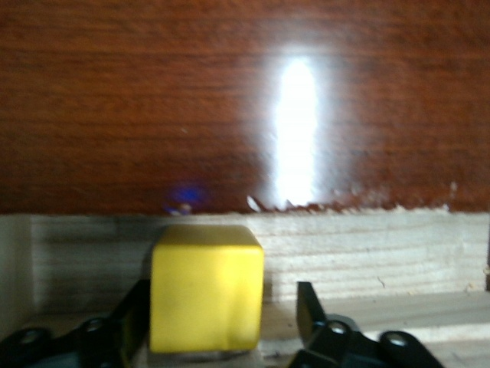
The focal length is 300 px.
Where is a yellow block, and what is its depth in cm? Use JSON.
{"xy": [207, 267], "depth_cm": 13.2}
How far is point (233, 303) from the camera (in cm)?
13.4
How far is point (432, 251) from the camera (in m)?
0.201
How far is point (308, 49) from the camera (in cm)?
9.4
